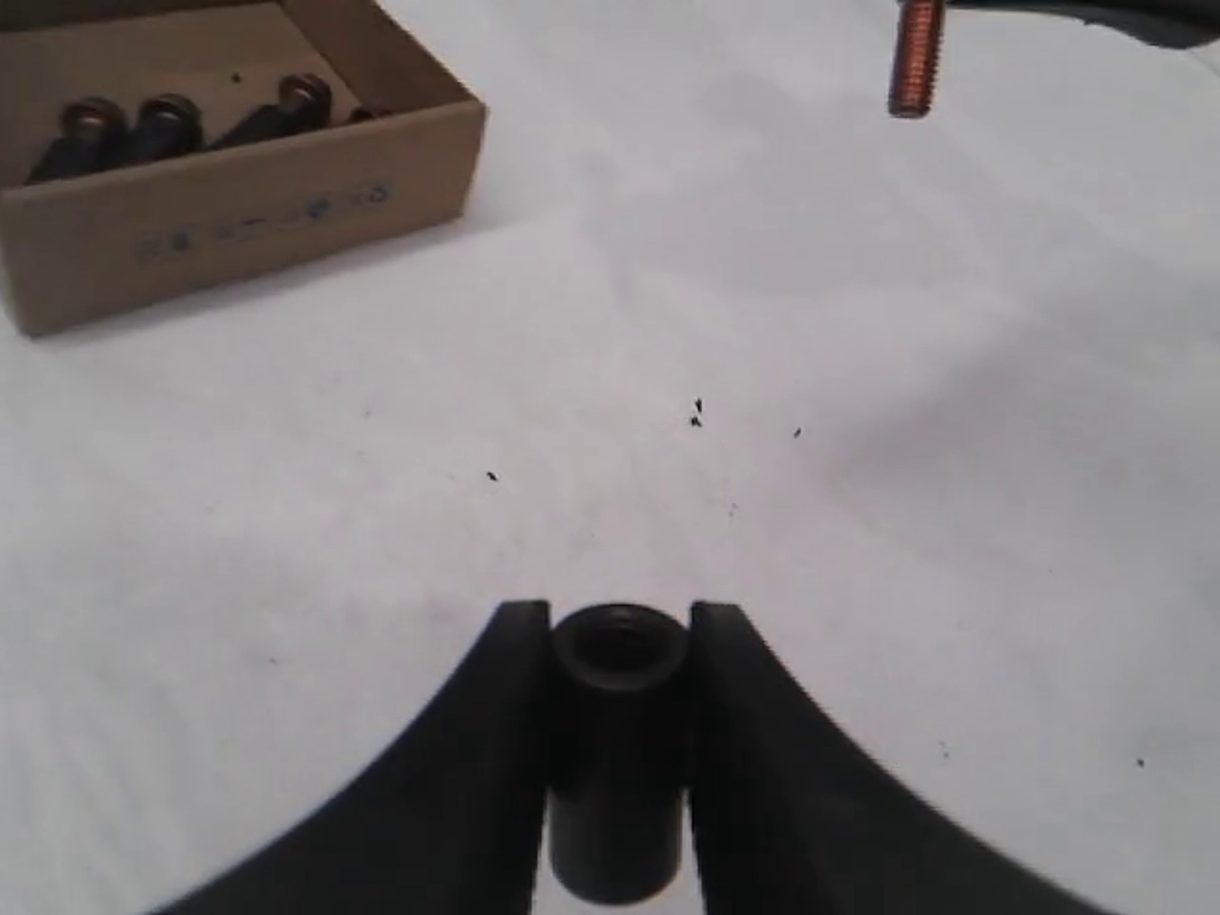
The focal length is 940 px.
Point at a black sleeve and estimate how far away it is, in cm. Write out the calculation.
Pixel: (618, 736)
Edges: (553, 752), (687, 756)
Span in pixels = √((687 - 553)² + (756 - 752)²) = 134 px
Physical span ≈ 1.5 cm
Depth = focal length × physical span / span in pixels = 940 × 1.5 / 134 = 10.5 cm
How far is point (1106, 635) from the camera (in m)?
0.334
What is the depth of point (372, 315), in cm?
32.7
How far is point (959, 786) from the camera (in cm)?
28.0
